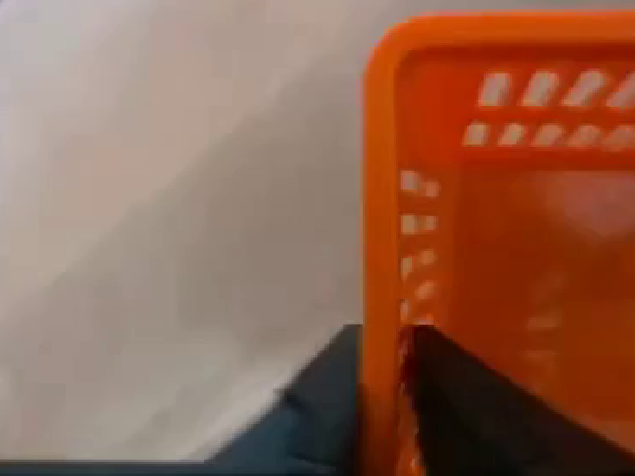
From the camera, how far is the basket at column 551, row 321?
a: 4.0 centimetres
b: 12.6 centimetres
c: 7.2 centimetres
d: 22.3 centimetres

b

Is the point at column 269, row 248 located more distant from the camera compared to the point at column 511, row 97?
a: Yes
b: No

a

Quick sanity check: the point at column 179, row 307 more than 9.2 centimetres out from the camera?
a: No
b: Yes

b

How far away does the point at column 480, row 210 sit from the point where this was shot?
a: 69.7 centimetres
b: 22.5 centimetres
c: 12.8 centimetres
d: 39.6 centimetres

c

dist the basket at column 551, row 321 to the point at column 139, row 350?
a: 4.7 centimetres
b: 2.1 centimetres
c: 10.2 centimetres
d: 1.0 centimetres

c

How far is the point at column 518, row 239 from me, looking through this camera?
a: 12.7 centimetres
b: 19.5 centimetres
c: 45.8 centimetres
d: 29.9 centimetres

a

